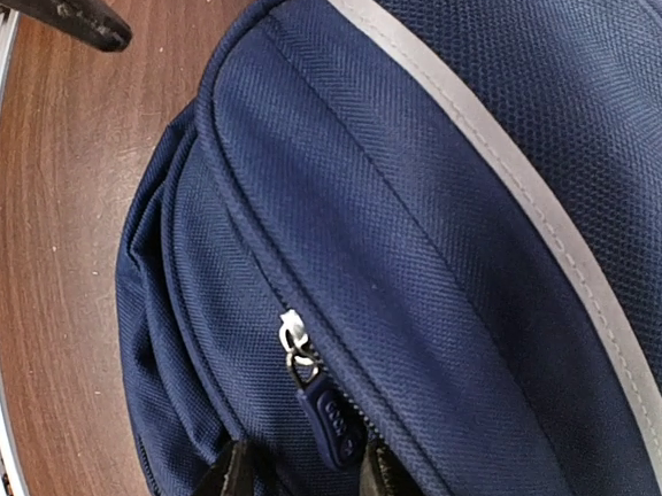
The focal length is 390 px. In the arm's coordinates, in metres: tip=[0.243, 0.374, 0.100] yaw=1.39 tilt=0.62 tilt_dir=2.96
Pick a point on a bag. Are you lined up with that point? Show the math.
Bag: at (392, 242)
Where the gripper would land if it went straight down: (306, 457)
Error right in the picture ≈ 0.017 m
Error up in the picture ≈ 0.051 m
Picture right, in the arm's axes = (cos(yaw), sin(yaw)) = (cos(1.39), sin(1.39)) = (0.180, 0.984)
Picture up, in the arm's axes = (-sin(yaw), cos(yaw)) = (-0.984, 0.180)
Move = error right × picture right + error up × picture up = 0.017 × (0.180, 0.984) + 0.051 × (-0.984, 0.180) = (-0.047, 0.026) m
New position = tip + move = (0.243, 0.374) + (-0.047, 0.026) = (0.196, 0.400) m
Distance to move = √((-0.047)² + 0.026²) = 0.054 m
Lined up (within 0.02 m)? 0.054 ≥ 0.02, so no
